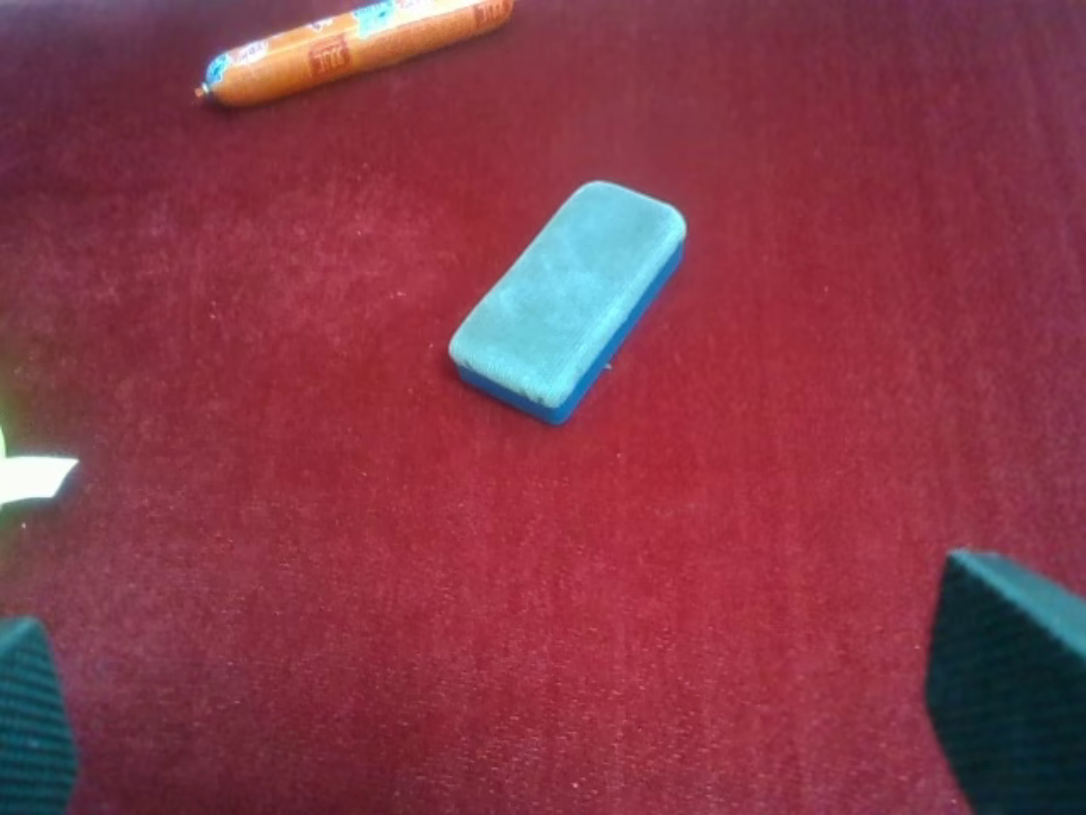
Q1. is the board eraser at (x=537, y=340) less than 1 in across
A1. nope

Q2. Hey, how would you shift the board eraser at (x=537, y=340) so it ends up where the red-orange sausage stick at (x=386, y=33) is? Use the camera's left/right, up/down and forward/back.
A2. left: 3.2 in, up: 6.8 in, forward: 5.2 in

